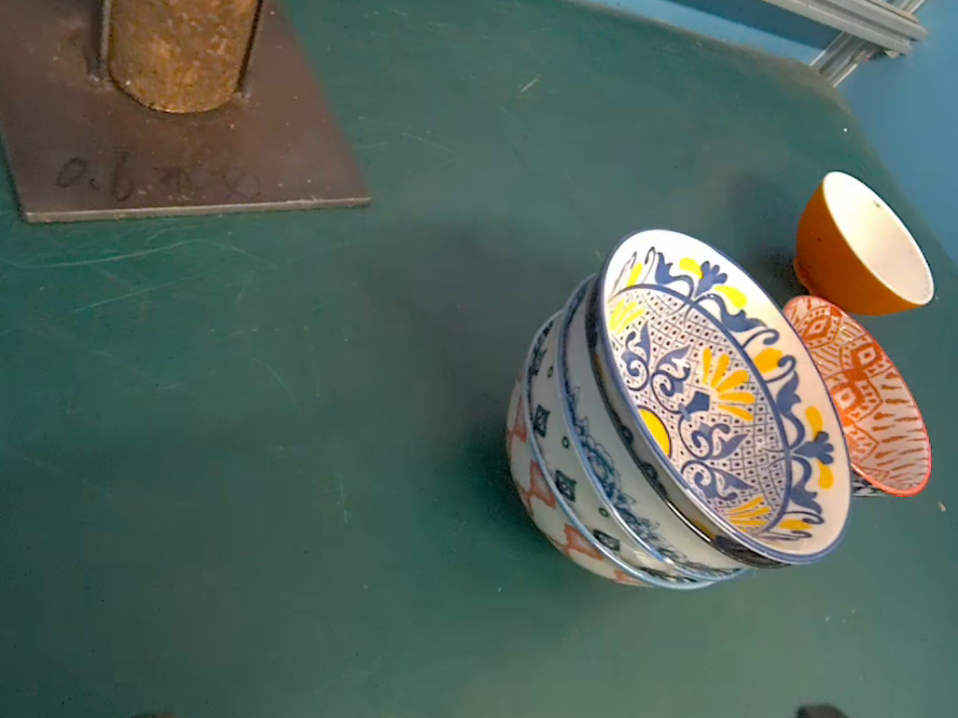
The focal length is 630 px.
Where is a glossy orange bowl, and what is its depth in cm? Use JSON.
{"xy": [858, 259], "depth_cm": 42.5}
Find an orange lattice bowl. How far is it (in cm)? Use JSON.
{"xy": [877, 407], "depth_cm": 36.7}
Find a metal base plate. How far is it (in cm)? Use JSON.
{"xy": [105, 158], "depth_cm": 24.2}
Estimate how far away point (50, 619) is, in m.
0.175
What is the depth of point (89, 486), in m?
0.194
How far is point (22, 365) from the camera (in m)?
0.200
